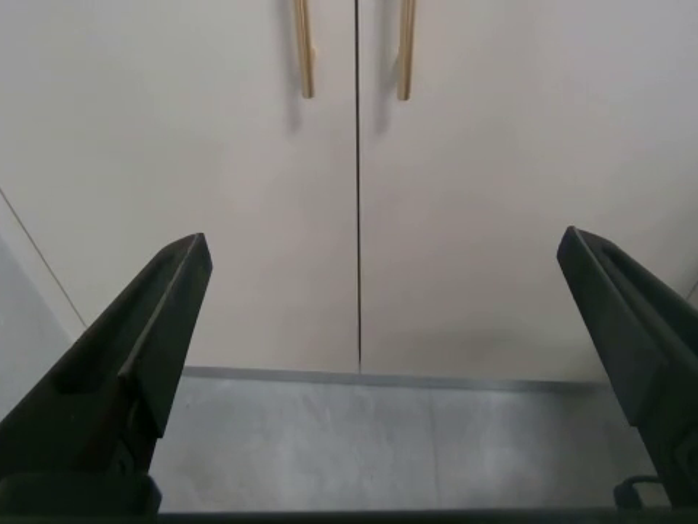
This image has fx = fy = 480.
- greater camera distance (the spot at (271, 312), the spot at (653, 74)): The spot at (271, 312)
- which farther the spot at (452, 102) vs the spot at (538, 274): The spot at (538, 274)
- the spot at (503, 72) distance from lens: 0.370m
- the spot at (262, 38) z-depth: 0.364m
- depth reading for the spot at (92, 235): 0.518m
